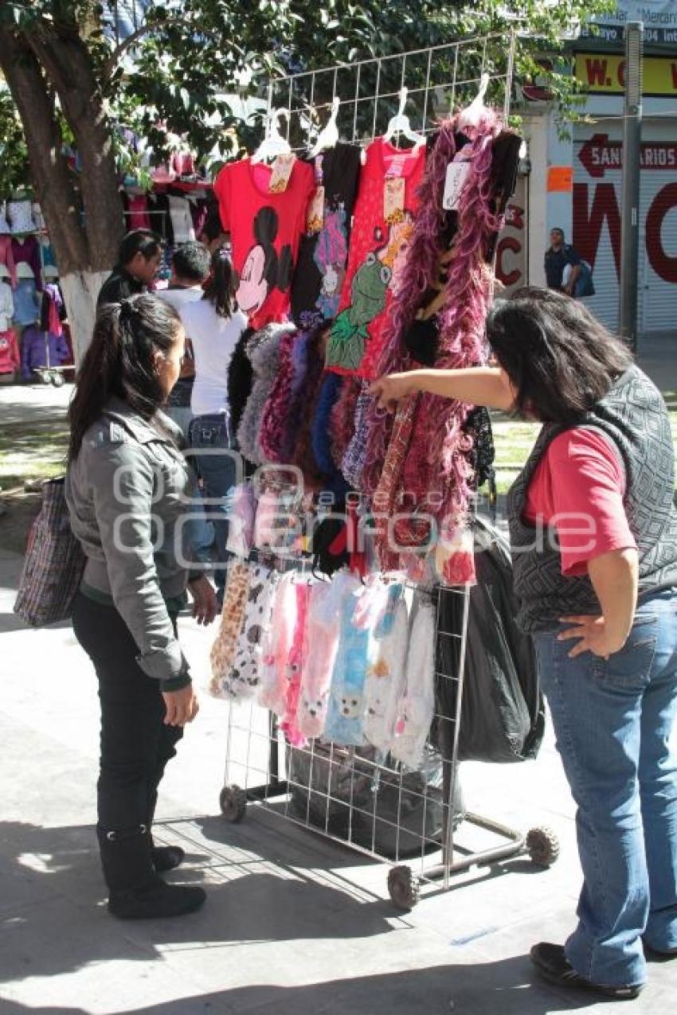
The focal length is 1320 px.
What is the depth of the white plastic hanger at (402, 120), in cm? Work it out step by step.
Edges: (404, 87), (404, 138)
Actual span ≈ 15.6 cm
Apparent span = 138 − 87 = 51 px
Depth = focal length × actual span ÷ apparent span = 1320 × 15.6 ÷ 51 = 403.8 cm
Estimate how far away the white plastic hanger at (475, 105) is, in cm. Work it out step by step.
Edges: (488, 75), (458, 126)
Actual span ≈ 16.1 cm
Apparent span = √((488 − 458)² + (126 − 75)²) = 59 px
Depth = focal length × actual span ÷ apparent span = 1320 × 16.1 ÷ 59 = 360.2 cm
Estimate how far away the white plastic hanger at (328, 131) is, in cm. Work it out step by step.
Edges: (338, 97), (312, 157)
Actual span ≈ 21.1 cm
Apparent span = √((338 − 312)² + (157 − 97)²) = 65 px
Depth = focal length × actual span ÷ apparent span = 1320 × 21.1 ÷ 65 = 428.5 cm
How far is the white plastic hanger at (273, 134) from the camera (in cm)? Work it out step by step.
Edges: (282, 108), (256, 163)
Actual span ≈ 20.7 cm
Apparent span = √((282 − 256)² + (163 − 108)²) = 61 px
Depth = focal length × actual span ÷ apparent span = 1320 × 20.7 ÷ 61 = 447.9 cm
